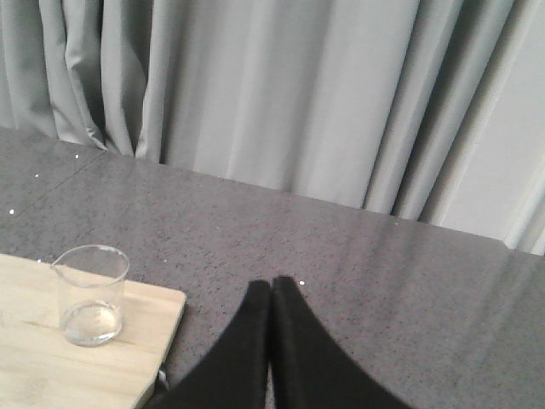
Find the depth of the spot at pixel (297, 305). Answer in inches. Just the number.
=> 3.8
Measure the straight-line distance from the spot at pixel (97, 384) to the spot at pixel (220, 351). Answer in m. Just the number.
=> 0.255
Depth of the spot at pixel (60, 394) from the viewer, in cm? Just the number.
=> 27.3
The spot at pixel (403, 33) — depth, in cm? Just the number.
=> 57.0
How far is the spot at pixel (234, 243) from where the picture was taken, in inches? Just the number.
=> 20.3
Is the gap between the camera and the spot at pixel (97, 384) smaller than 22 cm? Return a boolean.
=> False
